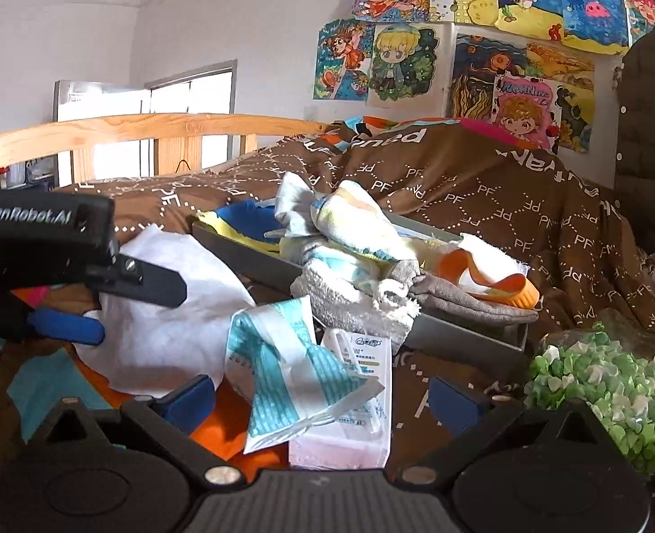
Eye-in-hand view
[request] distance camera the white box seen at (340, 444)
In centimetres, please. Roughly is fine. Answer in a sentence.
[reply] Seen from the camera, the white box seen at (340, 444) lies at a depth of 15 cm.
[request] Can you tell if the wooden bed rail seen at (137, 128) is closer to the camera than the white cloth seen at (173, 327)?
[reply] No
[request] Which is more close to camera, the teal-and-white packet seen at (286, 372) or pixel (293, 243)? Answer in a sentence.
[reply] In the comparison between the teal-and-white packet seen at (286, 372) and pixel (293, 243), the closer to the camera is the teal-and-white packet seen at (286, 372).
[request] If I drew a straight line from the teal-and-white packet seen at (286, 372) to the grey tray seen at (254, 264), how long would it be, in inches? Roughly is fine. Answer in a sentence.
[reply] The grey tray seen at (254, 264) lies at a distance from the teal-and-white packet seen at (286, 372) of about 7 in.
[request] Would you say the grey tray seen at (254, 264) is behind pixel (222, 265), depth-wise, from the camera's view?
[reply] Yes
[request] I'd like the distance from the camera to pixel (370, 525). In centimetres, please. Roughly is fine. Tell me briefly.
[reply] The camera is separated from pixel (370, 525) by 4 cm.
